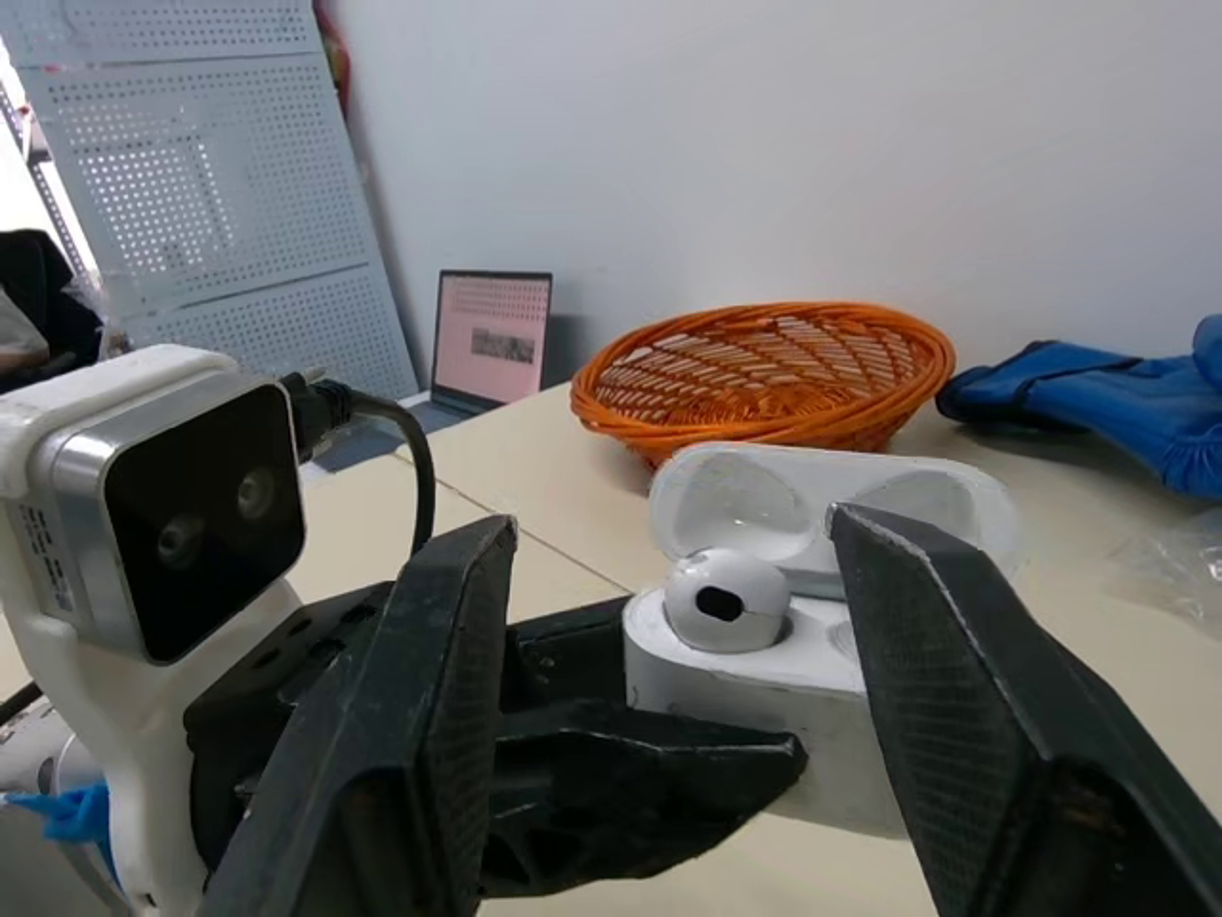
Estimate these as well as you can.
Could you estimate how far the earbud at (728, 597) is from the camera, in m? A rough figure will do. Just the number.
0.11
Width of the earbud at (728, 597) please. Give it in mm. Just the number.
18
